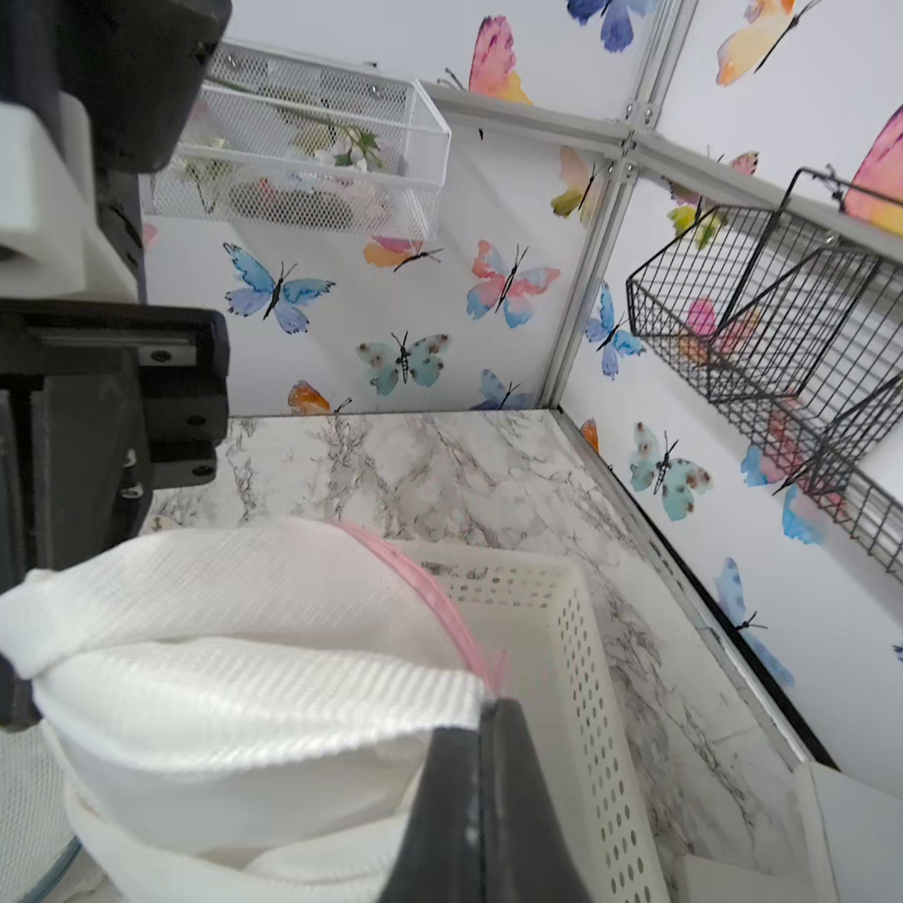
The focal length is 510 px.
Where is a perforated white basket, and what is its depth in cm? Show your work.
Position in the image: (314, 145)
Edge pixels: (294, 226), (312, 61)
Size in pixels = sqrt((312 - 294)^2 + (226 - 61)^2) = 166 px
True size ≈ 16.7 cm
Distance = focal length * true size / size in pixels = 510 * 16.7 / 166 = 51.3 cm
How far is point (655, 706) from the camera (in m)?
0.500
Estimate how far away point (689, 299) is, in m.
0.617
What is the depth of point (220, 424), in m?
0.176
